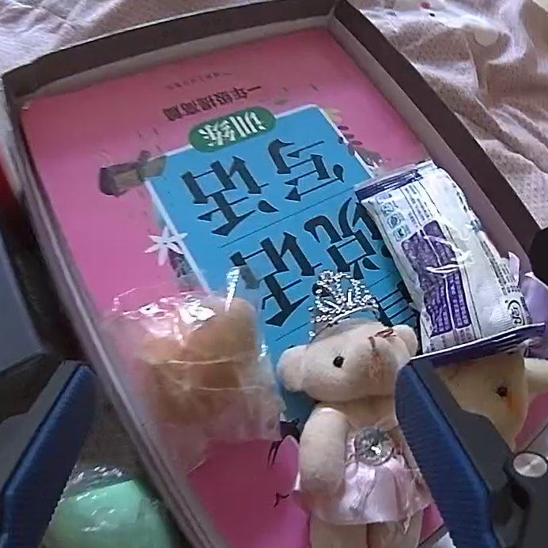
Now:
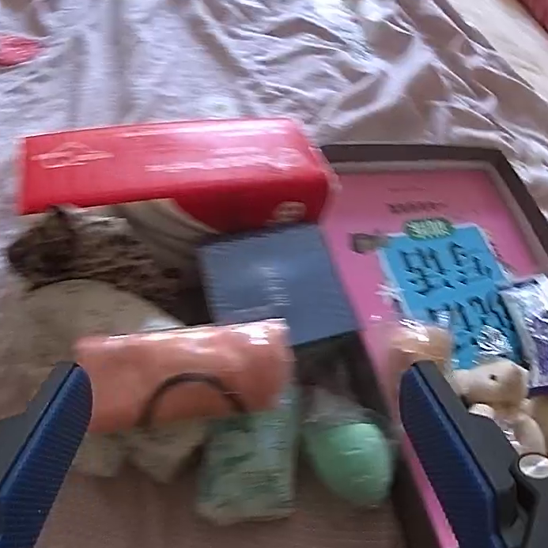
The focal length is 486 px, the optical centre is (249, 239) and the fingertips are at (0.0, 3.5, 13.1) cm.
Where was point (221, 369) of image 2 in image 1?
out of view
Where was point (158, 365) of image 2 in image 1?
out of view
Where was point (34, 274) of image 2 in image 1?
out of view
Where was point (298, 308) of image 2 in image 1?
out of view
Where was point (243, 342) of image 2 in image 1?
out of view
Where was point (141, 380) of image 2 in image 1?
out of view
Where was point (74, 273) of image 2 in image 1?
out of view
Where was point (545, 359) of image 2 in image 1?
[437, 307]
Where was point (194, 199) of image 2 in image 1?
out of view
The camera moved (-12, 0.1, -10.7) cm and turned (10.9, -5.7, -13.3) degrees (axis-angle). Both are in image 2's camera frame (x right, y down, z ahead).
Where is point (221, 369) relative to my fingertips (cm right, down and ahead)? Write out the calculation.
In image 1: out of view, so can't triangulate
Depth ≈ 20.3 cm
Right of the camera ≈ -1.2 cm
Down from the camera ≈ 5.6 cm
From the fingertips = (right, down, depth) - fingertips = (-1.2, 5.6, 20.3) - (0.0, 3.5, 13.1) = (-1.2, 2.1, 7.2) cm
Between the fingers? no
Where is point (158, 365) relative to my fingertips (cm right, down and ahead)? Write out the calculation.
In image 1: out of view, so can't triangulate
Depth ≈ 20.0 cm
Right of the camera ≈ -3.9 cm
Down from the camera ≈ 5.4 cm
From the fingertips = (right, down, depth) - fingertips = (-3.9, 5.4, 20.0) - (0.0, 3.5, 13.1) = (-3.9, 1.9, 6.9) cm
Between the fingers? no
